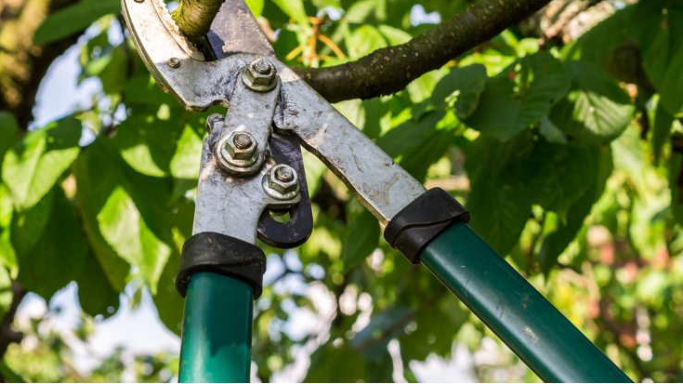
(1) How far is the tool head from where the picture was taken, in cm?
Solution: 46.7
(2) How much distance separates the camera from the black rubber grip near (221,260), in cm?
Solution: 39.9
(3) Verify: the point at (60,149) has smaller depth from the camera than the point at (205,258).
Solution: nope
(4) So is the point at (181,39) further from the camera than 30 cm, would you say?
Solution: yep
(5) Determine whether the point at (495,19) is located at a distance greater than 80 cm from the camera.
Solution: nope
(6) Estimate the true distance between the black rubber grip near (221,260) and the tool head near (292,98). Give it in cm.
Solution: 9.9
